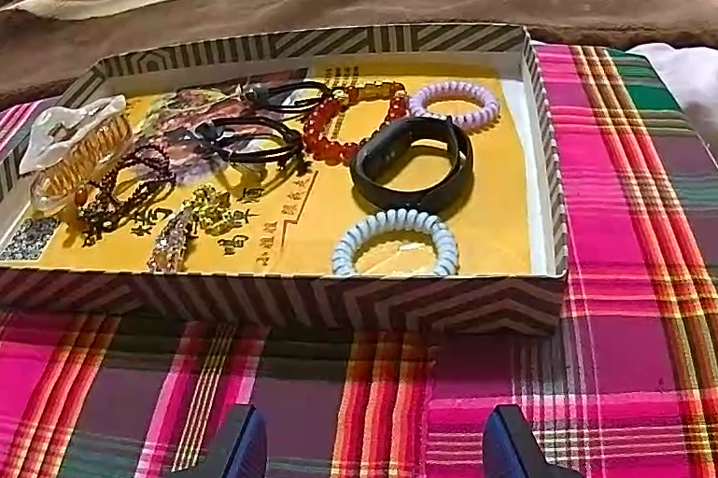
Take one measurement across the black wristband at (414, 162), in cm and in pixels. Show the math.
Real size ≈ 6.0 cm
Opposite edges: (353, 157), (473, 168)
Size in the image = √((473 − 353)² + (168 − 157)²) = 121 px
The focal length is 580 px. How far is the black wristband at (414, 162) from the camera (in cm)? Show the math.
Depth = focal length × real size ÷ size in the image = 580 × 6.0 ÷ 121 = 28.8 cm
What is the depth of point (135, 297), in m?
0.239
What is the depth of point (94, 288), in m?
0.238
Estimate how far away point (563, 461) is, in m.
0.185
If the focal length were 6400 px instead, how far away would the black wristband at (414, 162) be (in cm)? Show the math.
Depth = focal length × real size ÷ size in the image = 6400 × 6.0 ÷ 121 = 317.4 cm
